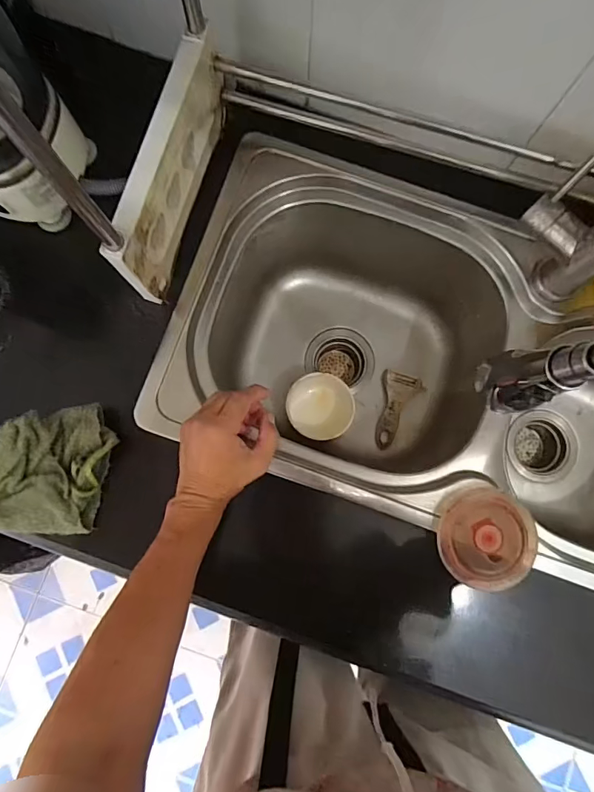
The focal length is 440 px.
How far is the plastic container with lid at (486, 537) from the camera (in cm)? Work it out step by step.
Endpoints: (486, 483), (486, 592)
Real size ≈ 11.6 cm
Size in pixels = 592 − 483 = 109 px
Depth = focal length × real size ÷ size in pixels = 440 × 11.6 ÷ 109 = 46.8 cm
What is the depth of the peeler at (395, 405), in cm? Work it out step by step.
Endpoints: (391, 369), (381, 451)
Real size ≈ 12.7 cm
Size in pixels = √((391 − 381)² + (451 − 369)²) = 83 px
Depth = focal length × real size ÷ size in pixels = 440 × 12.7 ÷ 83 = 67.3 cm
